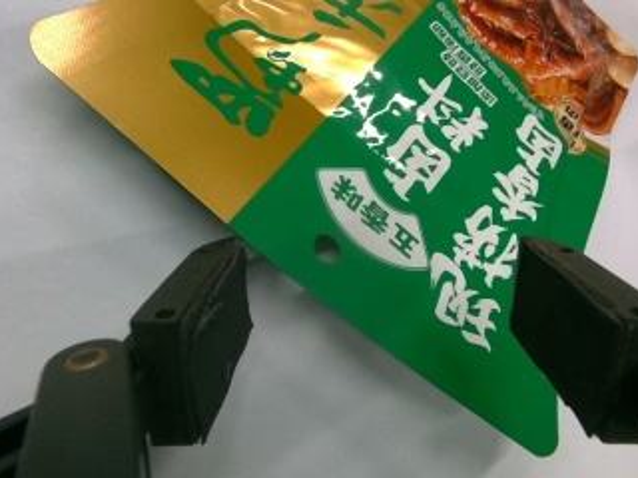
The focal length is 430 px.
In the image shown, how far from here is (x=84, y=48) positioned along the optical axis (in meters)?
0.10

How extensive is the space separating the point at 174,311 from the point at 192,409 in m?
0.01

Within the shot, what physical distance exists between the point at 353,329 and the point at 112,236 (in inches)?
2.65

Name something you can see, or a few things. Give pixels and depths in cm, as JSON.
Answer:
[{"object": "bag", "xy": [395, 218], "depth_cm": 12.7}]

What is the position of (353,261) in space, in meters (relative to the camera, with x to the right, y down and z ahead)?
(0.009, 0.006, 0.114)

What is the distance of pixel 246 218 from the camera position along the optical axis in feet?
0.34

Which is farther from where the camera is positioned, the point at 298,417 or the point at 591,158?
the point at 591,158

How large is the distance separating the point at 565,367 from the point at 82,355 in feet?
0.27

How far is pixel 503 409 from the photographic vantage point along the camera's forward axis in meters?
0.11

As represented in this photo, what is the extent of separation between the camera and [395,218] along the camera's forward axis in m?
0.13

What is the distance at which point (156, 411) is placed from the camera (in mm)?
67

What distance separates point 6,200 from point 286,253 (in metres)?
0.06

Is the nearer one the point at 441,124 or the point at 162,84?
the point at 162,84

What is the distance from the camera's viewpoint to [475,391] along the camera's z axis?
0.11 m

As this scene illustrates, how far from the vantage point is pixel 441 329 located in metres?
0.12

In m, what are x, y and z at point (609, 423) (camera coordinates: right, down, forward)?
(0.048, 0.030, 0.068)

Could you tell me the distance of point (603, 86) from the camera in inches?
7.86

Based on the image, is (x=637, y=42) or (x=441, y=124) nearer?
(x=441, y=124)
